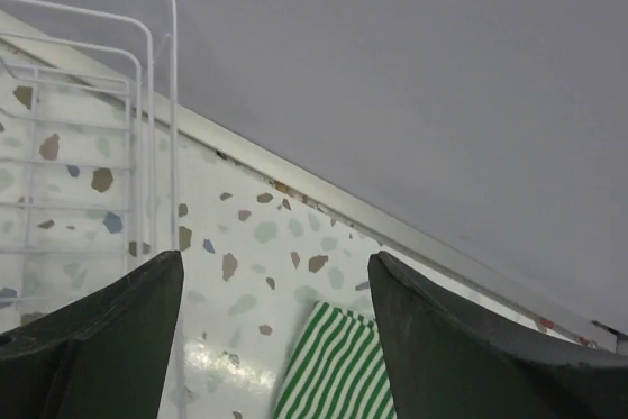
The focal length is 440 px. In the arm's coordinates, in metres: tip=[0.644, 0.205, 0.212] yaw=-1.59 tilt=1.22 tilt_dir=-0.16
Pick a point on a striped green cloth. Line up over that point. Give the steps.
Striped green cloth: pixel (334, 418)
Where the gripper would land: (181, 306)
Error right in the image: about 0.117 m
Error up in the image: about -0.079 m
Image right, in the arm's axes = (cos(yaw), sin(yaw)) = (cos(-1.59), sin(-1.59)) = (-0.019, -1.000)
Image up, in the arm's axes = (-sin(yaw), cos(yaw)) = (1.000, -0.019)
Move = error right * image right + error up * image up = 0.117 * (-0.019, -1.000) + (-0.079) * (1.000, -0.019) = (-0.081, -0.115) m
New position = tip + move = (0.644, 0.205) + (-0.081, -0.115) = (0.563, 0.090) m
Length of the move = sqrt((-0.081)^2 + (-0.115)^2) = 0.141 m
Lined up before moving (within 0.02 m)? 0.141 >= 0.02, so no
